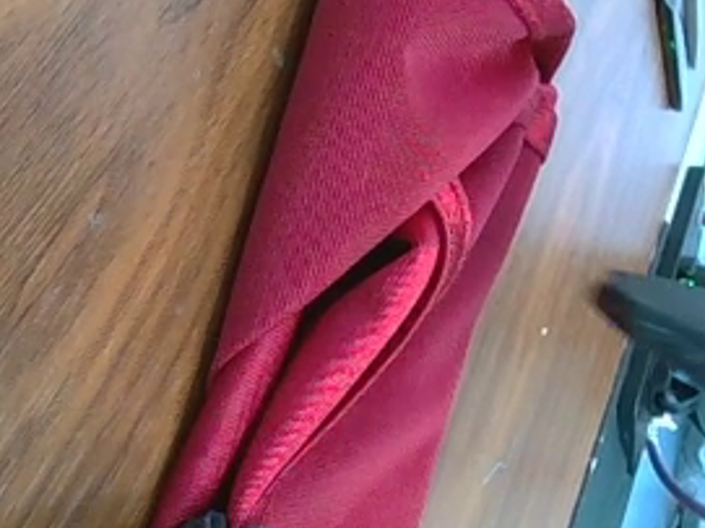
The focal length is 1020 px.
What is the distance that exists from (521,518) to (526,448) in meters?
0.03

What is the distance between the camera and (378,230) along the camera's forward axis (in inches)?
5.97

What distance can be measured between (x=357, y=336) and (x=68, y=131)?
56 mm

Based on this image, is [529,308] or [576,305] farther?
[576,305]

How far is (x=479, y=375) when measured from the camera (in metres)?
0.29

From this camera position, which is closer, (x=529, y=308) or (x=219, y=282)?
(x=219, y=282)

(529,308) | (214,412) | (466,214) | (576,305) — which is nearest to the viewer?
(214,412)

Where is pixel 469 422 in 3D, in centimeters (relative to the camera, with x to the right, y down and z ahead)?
(3.3, 4.5, 28.4)

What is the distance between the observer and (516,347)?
324mm

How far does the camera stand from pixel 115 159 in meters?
0.12

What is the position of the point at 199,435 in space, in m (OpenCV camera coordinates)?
(-0.022, 0.025, 0.143)

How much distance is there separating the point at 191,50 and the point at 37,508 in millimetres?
62

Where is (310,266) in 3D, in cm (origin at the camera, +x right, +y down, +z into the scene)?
(-0.6, 0.1, 14.7)

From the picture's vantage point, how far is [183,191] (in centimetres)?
13.7

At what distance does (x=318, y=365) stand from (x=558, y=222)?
211 mm

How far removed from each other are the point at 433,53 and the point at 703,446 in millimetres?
809

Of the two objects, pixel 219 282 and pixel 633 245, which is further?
pixel 633 245

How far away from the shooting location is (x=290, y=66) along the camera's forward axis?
16.0 cm

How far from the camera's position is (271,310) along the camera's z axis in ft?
0.48

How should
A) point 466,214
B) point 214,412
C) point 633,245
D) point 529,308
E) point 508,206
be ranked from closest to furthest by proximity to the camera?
point 214,412, point 466,214, point 508,206, point 529,308, point 633,245

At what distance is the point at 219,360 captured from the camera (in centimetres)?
14.6

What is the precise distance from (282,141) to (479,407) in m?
0.16

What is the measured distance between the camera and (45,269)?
0.11m
